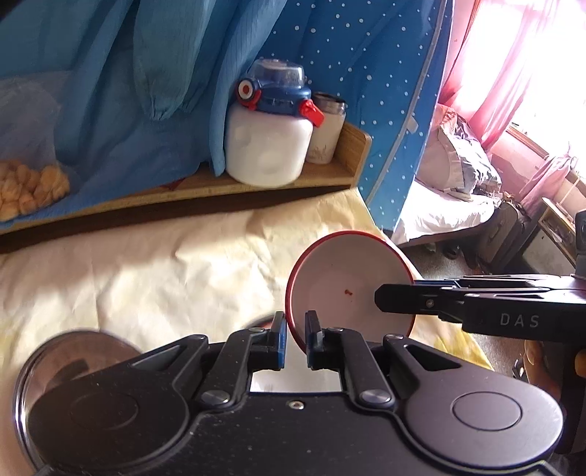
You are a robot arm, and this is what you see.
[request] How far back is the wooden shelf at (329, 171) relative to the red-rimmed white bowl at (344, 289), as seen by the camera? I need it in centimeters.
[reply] Looks like 24.4 cm.
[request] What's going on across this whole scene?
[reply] A black gripper is working over a surface covered with a pale cloth, where a red-rimmed white vessel and a metal bowl can be seen. Behind it, jars stand on a wooden ledge in front of blue curtains. To the right, a bright window with pink curtains lights the rest of the room.
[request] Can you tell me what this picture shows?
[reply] A black gripper reaches over a cloth-covered surface, with a red-rimmed white bowl or cup at its jaws and blue curtains behind.
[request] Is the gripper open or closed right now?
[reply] It looks nearly closed.
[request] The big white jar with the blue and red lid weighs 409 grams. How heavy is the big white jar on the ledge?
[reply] It weighs 409 grams.
